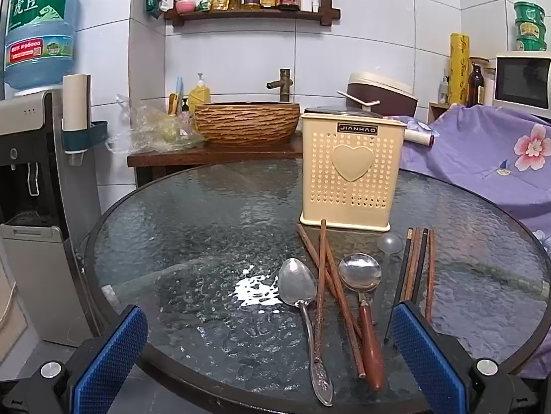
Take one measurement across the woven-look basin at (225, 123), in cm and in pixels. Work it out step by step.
Actual span ≈ 14.4 cm
Edge pixels: (247, 102), (247, 146)
Span in the image = 146 − 102 = 44 px
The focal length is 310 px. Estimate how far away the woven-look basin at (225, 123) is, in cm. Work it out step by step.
Distance from the camera = focal length × actual span ÷ span in the image = 310 × 14.4 ÷ 44 = 101.5 cm
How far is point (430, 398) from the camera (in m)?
0.072
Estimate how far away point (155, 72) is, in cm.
112.1
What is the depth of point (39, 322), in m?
0.922
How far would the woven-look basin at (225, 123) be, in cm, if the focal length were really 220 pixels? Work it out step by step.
Distance from the camera = focal length × actual span ÷ span in the image = 220 × 14.4 ÷ 44 = 72.0 cm
